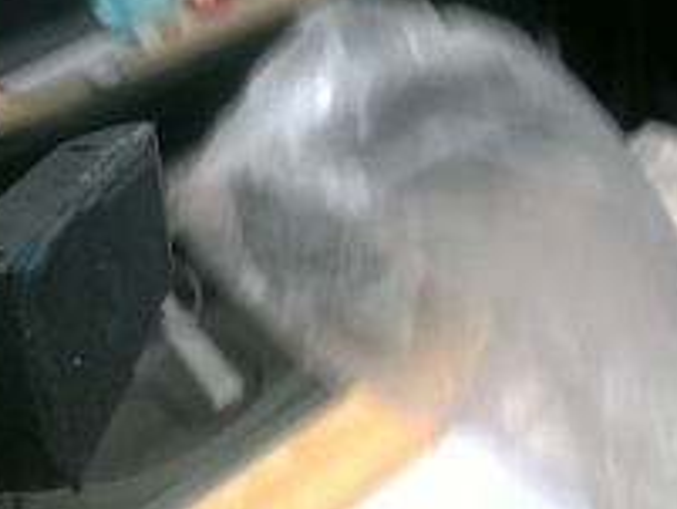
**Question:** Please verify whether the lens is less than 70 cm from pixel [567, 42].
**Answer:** No

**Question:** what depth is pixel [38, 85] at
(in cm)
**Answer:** Close to 114.2 cm.

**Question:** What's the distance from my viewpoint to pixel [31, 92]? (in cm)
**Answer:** About 112.6 cm from the camera.

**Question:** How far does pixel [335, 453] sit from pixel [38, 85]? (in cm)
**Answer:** Around 86.7 cm, point to point.

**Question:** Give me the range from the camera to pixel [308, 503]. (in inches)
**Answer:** Somewhere near 19.5 in.

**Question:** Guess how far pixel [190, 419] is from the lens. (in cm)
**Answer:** That's 160.8 cm.

